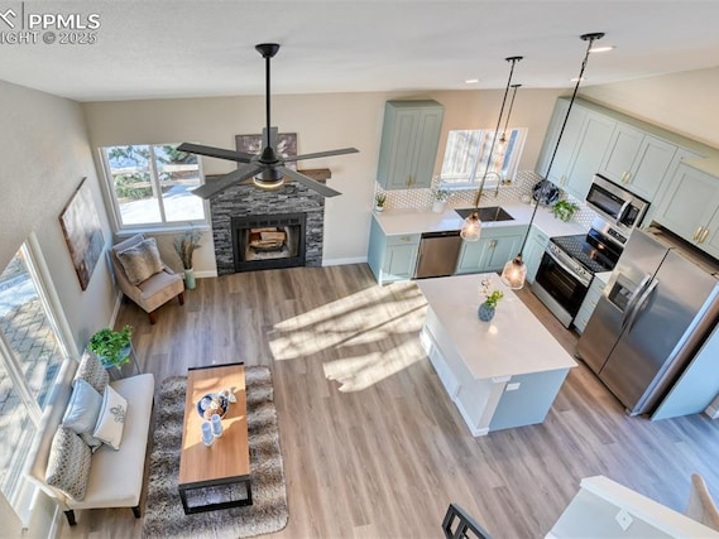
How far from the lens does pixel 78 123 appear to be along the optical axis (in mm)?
4513

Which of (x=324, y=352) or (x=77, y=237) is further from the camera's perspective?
(x=324, y=352)

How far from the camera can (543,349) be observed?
159 inches

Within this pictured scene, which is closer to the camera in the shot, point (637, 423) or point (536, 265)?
point (637, 423)

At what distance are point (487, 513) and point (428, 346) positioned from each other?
6.08 ft

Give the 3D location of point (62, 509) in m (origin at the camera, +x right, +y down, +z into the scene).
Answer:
(-2.30, 1.86, 3.29)

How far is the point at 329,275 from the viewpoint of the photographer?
6.43m

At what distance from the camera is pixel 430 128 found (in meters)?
5.48

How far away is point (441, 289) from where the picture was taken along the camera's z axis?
15.4 ft

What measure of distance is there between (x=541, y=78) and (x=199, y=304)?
15.9ft

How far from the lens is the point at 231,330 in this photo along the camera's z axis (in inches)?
209

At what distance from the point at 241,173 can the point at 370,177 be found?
3.65m

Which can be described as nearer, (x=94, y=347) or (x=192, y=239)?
(x=94, y=347)

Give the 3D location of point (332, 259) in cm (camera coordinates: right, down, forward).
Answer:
(-41, -15, 662)

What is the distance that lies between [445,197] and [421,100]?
4.63 ft

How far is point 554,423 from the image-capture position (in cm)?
449

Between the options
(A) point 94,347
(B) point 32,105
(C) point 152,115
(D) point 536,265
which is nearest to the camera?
(B) point 32,105

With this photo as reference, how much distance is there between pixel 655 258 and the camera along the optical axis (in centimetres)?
418

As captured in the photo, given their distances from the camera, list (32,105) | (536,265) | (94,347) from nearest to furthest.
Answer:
1. (32,105)
2. (94,347)
3. (536,265)

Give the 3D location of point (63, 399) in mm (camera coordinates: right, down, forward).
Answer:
(-2468, 1085, 3543)

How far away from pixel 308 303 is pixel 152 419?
2.38 metres

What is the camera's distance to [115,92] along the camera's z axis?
13.0 feet

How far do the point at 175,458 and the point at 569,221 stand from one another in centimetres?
561
